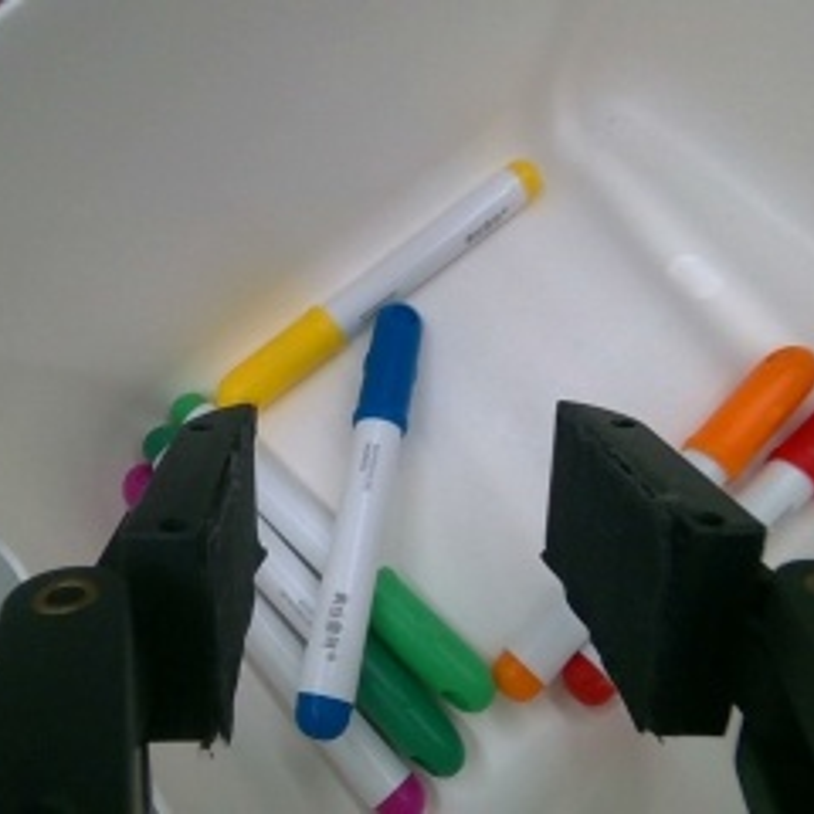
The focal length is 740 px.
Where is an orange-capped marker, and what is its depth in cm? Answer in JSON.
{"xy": [710, 446], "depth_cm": 21.8}
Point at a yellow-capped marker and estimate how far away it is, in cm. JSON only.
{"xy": [371, 296], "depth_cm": 24.8}
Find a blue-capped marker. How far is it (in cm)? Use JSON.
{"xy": [364, 503], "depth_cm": 22.4}
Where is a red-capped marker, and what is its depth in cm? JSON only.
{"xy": [812, 449], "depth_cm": 21.6}
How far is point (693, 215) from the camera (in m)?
0.246
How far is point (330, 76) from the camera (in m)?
0.203
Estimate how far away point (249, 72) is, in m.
0.185
